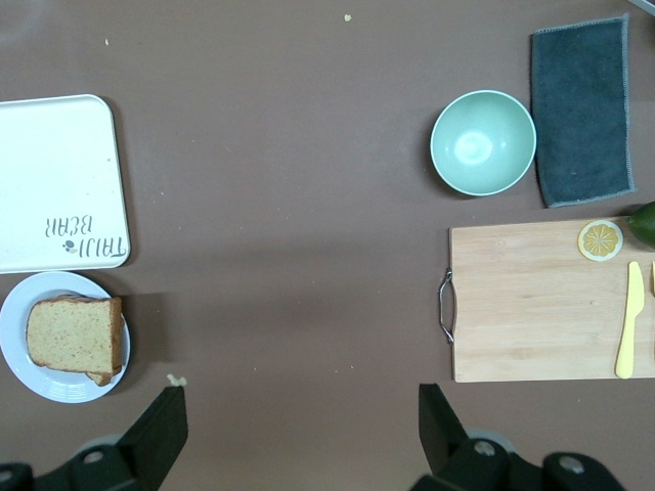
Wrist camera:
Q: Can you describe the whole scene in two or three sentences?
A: A brown tabletop is seen from above, with a white tray and a plate of sliced bread on the left. On the right are a light green bowl, a dark teal cloth and a wooden cutting board with a lemon slice and a yellow knife on it. Two black gripper fingers reach in from the bottom edge.
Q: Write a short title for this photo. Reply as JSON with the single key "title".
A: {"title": "Robot Gripper Above a Kitchen Table"}
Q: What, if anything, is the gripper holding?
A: The gripper isn't holding anything.
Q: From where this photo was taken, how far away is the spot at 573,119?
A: Looks like 53.7 cm.
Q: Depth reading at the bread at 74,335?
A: 59.4 cm.
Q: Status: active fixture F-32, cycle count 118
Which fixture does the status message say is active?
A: Fixture F-32
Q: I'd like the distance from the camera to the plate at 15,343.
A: Its depth is about 64.1 cm.
